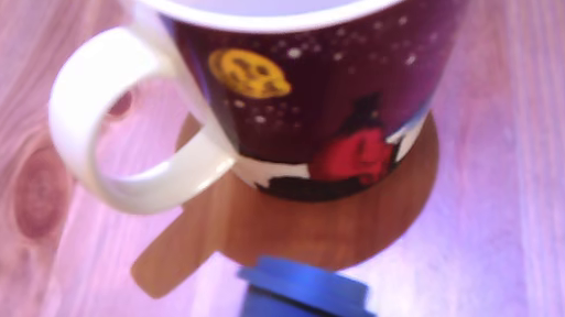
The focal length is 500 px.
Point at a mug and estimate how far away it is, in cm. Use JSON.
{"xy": [305, 68], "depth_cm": 9.0}
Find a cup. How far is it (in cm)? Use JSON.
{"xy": [303, 316], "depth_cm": 11.3}
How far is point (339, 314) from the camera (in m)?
0.112
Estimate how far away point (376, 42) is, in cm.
8.8
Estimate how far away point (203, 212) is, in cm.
15.9
